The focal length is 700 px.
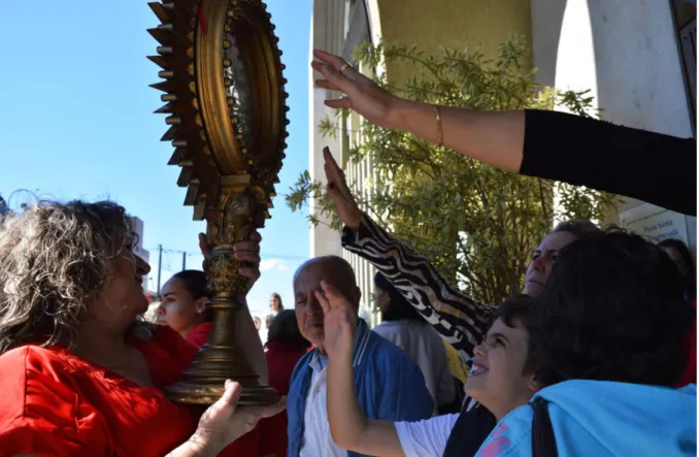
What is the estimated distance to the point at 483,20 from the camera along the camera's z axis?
6391 mm

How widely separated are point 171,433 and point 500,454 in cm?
92

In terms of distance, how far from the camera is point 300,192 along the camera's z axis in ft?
15.8

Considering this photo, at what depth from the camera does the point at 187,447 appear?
62.8 inches

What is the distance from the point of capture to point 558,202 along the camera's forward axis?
4441 millimetres

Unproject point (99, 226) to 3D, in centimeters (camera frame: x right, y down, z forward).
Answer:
(-63, -1, 175)

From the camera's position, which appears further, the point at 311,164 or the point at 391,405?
the point at 311,164

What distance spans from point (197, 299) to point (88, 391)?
241 cm

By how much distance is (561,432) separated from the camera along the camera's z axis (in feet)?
3.19

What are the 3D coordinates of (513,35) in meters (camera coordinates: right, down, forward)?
(1.08, -1.26, 4.57)

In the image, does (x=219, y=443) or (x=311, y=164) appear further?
(x=311, y=164)

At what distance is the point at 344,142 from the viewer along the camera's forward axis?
10.7 m

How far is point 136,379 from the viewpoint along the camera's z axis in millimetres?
1734

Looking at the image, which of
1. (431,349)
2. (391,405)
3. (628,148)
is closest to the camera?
(628,148)

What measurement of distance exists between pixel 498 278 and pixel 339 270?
58.2 inches

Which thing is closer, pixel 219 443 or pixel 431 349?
pixel 219 443

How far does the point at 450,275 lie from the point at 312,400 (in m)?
1.59

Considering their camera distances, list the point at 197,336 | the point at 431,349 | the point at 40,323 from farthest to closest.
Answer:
the point at 431,349 → the point at 197,336 → the point at 40,323

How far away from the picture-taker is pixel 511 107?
4312 mm

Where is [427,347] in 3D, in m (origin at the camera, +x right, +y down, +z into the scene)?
(0.48, 0.73, 4.31)

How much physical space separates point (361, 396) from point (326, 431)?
0.19 metres

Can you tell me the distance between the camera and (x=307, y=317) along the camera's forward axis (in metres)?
2.88

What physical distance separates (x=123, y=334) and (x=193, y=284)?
6.95 feet
